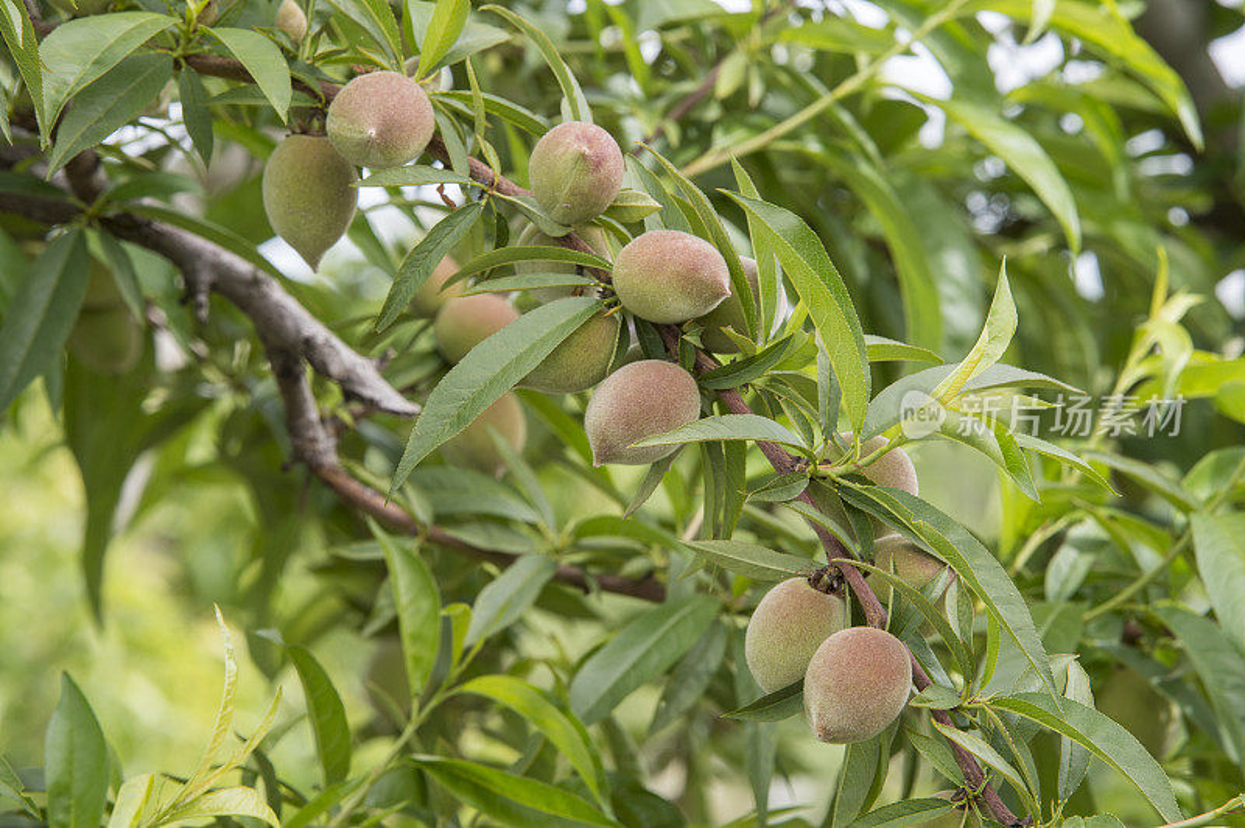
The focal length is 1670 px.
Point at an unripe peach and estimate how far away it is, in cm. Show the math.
Position in the image: (308, 195)
Opposite edges: (301, 136), (318, 266)
Span in the image = √((318 - 301)² + (266 - 136)²) = 131 px
True span ≈ 4.3 cm
Distance = focal length × true span / span in the image = 1670 × 4.3 / 131 = 54.8 cm
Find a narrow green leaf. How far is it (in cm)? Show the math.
Position in the image: (819, 299)
Opposite edges: (757, 199), (862, 424)
Span in the image = √((862 - 757)² + (424 - 199)²) = 248 px
True span ≈ 7.2 cm
Distance = focal length × true span / span in the image = 1670 × 7.2 / 248 = 48.5 cm
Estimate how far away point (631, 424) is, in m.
0.485
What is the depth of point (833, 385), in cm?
49.8
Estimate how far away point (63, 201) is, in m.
0.694
